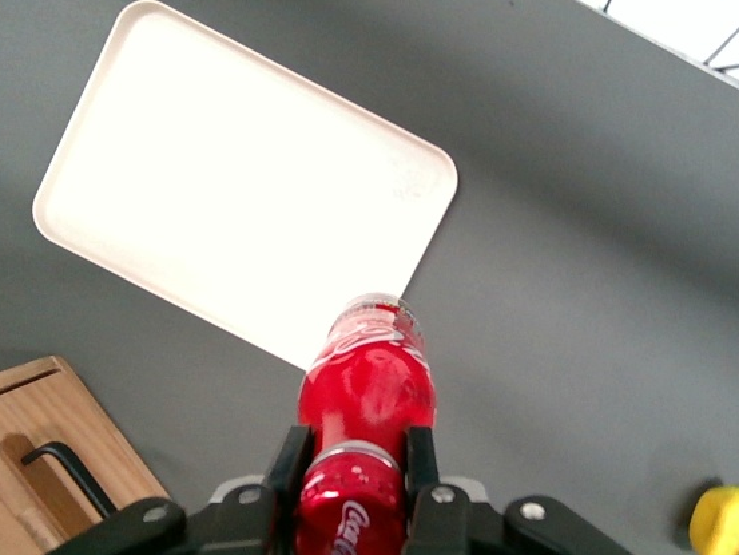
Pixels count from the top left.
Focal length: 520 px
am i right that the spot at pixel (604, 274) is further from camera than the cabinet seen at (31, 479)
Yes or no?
Yes
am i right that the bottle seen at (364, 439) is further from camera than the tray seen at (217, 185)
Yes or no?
No
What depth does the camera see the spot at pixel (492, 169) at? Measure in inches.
21.0 in
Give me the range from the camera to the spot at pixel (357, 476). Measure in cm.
11.9 cm
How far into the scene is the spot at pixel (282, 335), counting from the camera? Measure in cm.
55.1 cm
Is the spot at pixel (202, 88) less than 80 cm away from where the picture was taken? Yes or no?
Yes
